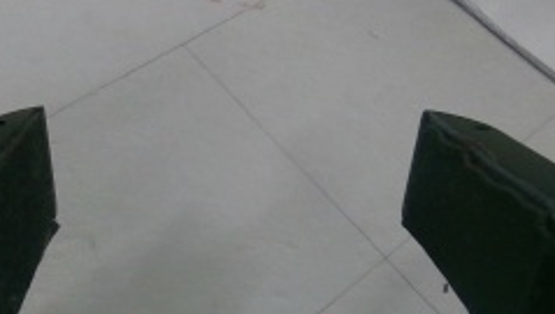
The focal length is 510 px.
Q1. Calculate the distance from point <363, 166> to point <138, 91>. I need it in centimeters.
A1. 7.2 centimeters

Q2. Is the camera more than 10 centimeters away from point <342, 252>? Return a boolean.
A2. true

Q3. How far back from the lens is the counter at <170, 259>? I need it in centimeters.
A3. 13.0 centimeters

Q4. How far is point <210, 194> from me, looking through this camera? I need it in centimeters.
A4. 14.2 centimeters

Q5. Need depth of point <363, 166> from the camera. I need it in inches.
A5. 6.1 inches

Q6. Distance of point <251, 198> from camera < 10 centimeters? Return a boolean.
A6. false

